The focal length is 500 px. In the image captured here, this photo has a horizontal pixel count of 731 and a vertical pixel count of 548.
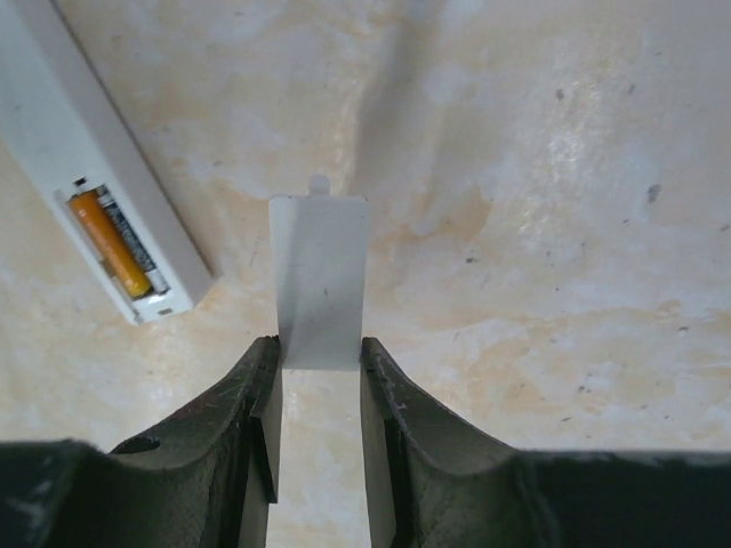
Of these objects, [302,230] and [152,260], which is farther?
[152,260]

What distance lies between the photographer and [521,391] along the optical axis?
0.685ft

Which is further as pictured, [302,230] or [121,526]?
[302,230]

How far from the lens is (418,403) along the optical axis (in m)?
0.09

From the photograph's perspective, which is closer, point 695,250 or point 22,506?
point 22,506

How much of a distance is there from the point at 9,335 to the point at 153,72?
0.563 ft

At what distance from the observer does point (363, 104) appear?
0.16 metres

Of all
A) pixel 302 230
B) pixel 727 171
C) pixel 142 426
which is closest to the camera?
pixel 302 230

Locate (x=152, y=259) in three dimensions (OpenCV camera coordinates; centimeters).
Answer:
(-8.0, -0.5, 17.9)

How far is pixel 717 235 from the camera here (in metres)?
0.16

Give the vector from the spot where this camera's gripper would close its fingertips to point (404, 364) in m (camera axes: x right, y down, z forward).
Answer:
(0.030, 0.017, 0.063)

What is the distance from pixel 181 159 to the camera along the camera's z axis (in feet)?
0.59

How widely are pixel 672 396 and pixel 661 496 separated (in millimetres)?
196

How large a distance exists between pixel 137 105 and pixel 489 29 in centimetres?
12.1

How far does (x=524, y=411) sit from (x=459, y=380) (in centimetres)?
3.1

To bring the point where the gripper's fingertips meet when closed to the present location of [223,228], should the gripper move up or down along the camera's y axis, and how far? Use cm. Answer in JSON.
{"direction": "up", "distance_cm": 3.9}

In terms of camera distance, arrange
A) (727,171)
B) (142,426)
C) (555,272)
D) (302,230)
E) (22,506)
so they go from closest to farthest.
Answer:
(22,506) → (302,230) → (727,171) → (555,272) → (142,426)

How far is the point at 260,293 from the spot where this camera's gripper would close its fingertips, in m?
0.07

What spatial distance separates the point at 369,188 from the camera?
0.573ft

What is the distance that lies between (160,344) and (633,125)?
0.21 m

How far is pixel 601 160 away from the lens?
15.8 cm

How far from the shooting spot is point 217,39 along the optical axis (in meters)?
0.16

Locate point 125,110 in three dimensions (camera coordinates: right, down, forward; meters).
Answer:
(-0.088, -0.060, 0.174)

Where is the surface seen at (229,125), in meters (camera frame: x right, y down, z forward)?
(-0.048, -0.052, 0.171)

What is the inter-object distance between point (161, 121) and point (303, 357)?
4.00 inches

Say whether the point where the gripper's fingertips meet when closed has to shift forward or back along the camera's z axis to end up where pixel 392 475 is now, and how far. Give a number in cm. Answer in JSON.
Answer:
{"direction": "back", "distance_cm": 7.7}

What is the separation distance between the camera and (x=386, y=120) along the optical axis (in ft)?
0.53
